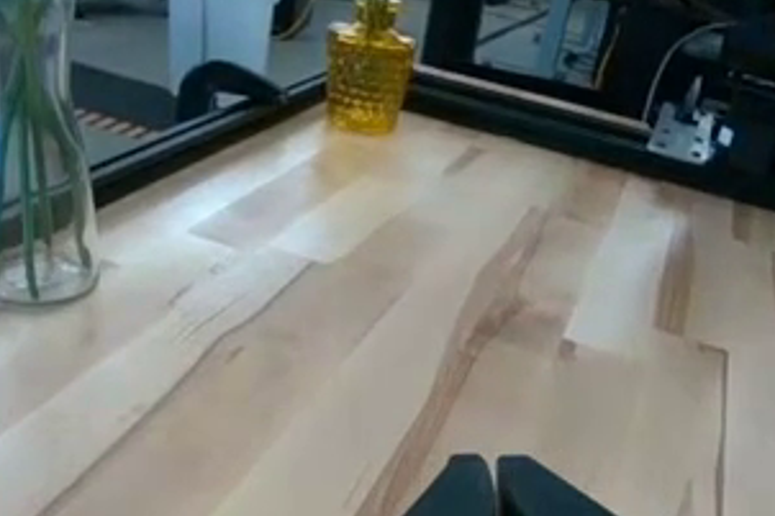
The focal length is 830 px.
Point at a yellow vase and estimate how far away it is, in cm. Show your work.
Position in the image: (370, 50)
Opposite edges: (330, 64), (412, 67)
Span in the image = √((412 - 330)² + (67 - 64)²) = 82 px
True span ≈ 6.5 cm
Depth = focal length × true span / span in the image = 830 × 6.5 / 82 = 65.8 cm
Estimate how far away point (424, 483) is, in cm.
32.4
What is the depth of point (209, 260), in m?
0.45
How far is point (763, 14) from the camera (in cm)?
50.3
